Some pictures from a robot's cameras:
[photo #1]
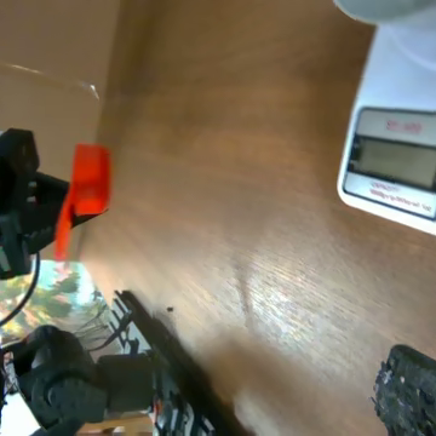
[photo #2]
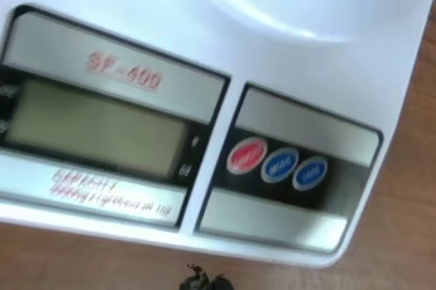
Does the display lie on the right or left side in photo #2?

Left.

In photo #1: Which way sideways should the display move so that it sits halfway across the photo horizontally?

Left.

